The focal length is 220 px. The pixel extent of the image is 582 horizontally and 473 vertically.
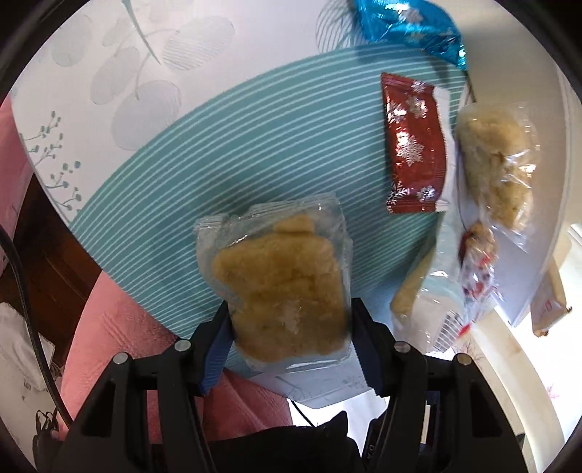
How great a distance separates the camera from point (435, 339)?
0.101m

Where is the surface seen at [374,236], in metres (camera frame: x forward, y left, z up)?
(0.122, -0.049, 0.006)

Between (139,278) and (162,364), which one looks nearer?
(162,364)

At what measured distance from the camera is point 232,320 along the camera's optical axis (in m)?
0.096

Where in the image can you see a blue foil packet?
(411,26)

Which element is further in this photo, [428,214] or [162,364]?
[428,214]

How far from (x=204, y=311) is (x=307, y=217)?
0.091m

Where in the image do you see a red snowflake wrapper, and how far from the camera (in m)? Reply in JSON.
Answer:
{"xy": [414, 145], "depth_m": 0.090}

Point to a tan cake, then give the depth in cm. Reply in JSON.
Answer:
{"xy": [280, 287], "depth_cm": 8.6}

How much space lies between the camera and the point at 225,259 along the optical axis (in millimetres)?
83

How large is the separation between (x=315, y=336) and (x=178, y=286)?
80mm

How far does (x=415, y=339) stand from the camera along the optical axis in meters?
0.103

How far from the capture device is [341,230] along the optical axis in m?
0.089

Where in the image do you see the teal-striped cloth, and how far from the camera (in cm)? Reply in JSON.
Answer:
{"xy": [235, 152], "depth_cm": 8.7}

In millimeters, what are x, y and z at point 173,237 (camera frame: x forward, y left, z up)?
(100, 57, 4)

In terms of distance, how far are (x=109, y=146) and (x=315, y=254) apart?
0.105m

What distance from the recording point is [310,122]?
0.279 feet

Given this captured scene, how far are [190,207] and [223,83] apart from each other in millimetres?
57

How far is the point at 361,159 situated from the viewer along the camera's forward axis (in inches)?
3.85

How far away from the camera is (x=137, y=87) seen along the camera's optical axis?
0.060 metres

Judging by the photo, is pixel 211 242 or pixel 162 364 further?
pixel 211 242
